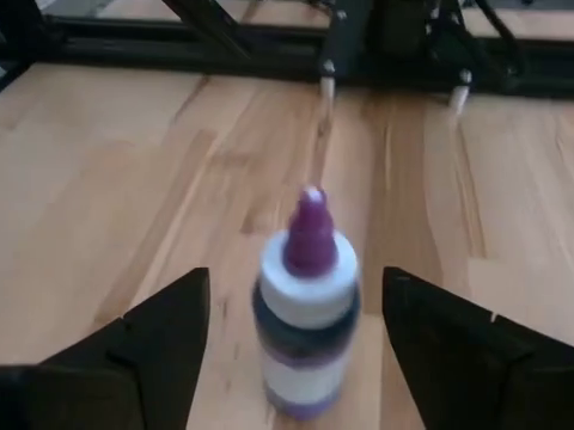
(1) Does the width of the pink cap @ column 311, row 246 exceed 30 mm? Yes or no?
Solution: no
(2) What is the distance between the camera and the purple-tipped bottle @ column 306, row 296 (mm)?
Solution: 103 mm
